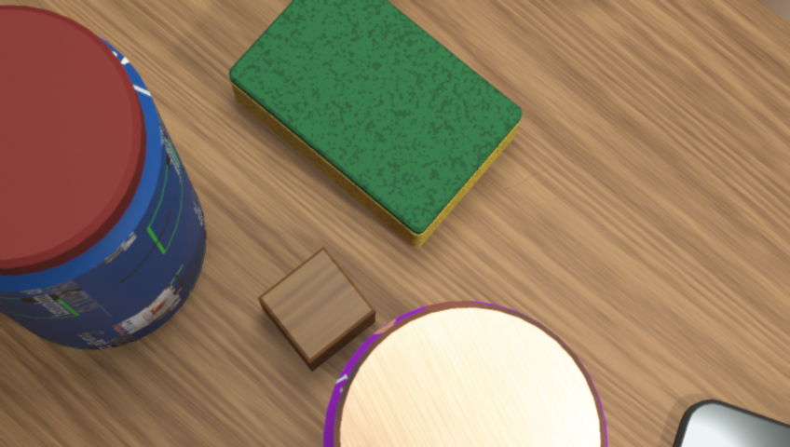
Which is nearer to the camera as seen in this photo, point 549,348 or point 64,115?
point 64,115

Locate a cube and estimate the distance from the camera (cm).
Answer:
(318, 308), 53.4 cm

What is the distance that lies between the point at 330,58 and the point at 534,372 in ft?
0.522

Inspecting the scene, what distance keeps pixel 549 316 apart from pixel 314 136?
108 mm

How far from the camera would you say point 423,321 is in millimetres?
448

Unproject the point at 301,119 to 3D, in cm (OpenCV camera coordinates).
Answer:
(-3.3, -3.7, 54.5)

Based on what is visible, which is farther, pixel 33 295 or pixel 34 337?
pixel 34 337

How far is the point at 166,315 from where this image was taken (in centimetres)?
54.5

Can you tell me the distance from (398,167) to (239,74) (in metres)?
0.065

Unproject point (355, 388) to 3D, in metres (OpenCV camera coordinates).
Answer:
(-0.011, 0.047, 0.443)

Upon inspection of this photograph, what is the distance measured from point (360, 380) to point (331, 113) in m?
0.133

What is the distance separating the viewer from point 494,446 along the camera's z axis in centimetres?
44.1

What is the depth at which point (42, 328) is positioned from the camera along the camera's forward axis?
504 millimetres

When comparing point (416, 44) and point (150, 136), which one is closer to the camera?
point (150, 136)

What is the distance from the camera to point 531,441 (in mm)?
441

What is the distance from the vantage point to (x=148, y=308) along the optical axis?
0.518m

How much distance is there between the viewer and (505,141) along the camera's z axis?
55.8cm

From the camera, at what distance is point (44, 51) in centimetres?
42.1
